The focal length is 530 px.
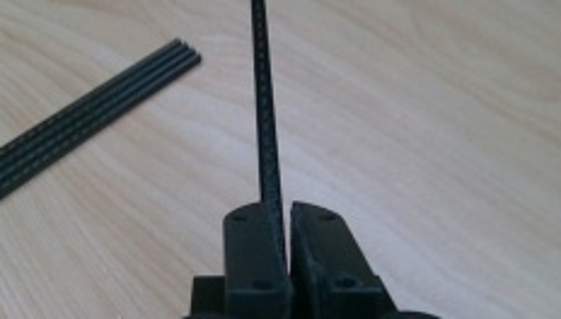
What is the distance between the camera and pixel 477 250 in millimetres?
196

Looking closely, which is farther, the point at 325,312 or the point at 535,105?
the point at 535,105

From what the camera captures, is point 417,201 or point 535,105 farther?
point 535,105

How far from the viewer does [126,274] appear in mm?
188

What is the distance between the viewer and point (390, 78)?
245mm

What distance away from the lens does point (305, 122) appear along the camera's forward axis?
0.230 meters

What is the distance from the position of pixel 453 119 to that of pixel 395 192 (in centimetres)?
4.6

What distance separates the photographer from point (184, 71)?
246 mm

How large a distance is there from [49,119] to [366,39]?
15.1cm

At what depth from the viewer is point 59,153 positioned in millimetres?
217

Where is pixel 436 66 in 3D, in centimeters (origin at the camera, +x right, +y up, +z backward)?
(7.0, 4.1, -24.9)

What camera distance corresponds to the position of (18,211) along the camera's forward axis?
0.202 meters

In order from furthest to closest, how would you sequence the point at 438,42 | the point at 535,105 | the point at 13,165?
the point at 438,42, the point at 535,105, the point at 13,165

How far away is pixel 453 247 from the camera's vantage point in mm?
197

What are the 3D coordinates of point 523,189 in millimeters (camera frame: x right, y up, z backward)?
(94, -12, -212)

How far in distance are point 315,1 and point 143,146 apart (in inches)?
4.65

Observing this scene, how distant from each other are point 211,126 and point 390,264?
9.4cm

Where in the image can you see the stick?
[262,73]
